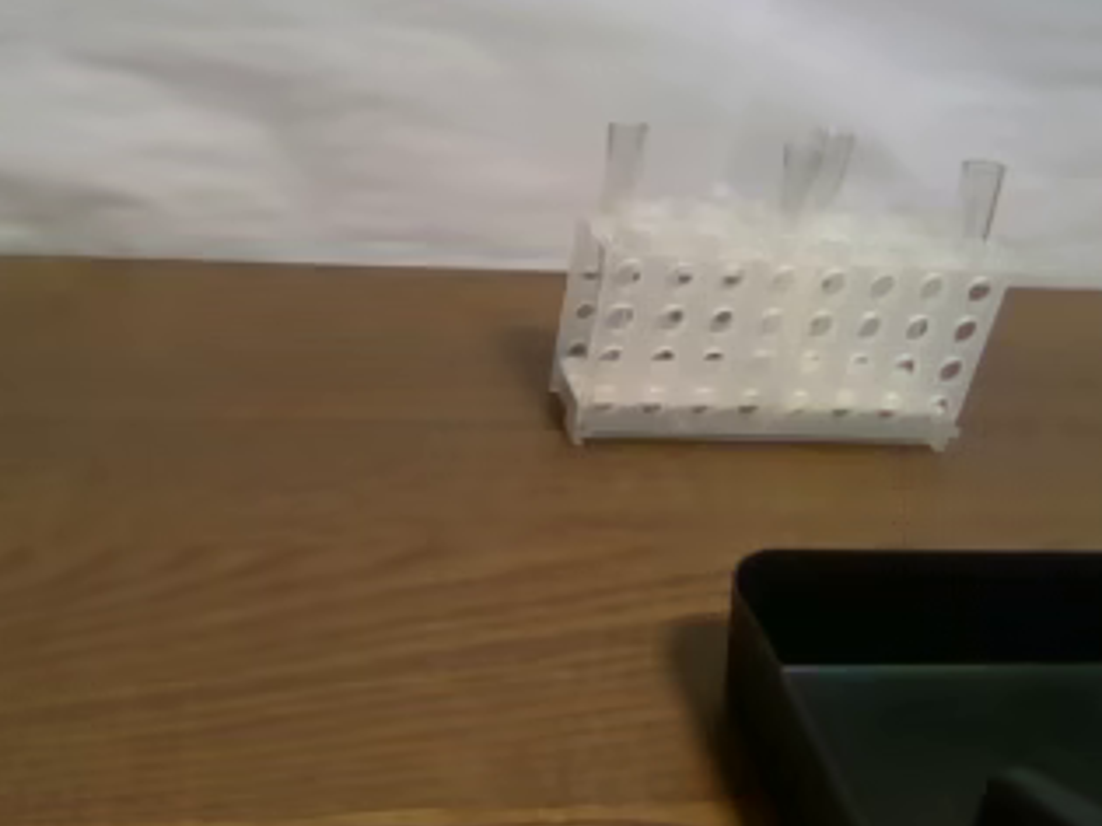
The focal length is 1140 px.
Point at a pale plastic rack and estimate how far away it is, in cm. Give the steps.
Position in the image: (781, 316)
Edges: (567, 283), (1001, 298)
Apparent size = sqrt((1001 - 567)**2 + (298 - 283)**2) = 434 px
Real size ~ 18.3 cm
Depth = focal length * real size / apparent size = 1140 * 18.3 / 434 = 48.1 cm
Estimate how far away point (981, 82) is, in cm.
62.8
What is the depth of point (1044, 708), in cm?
36.9
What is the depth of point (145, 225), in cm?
61.4
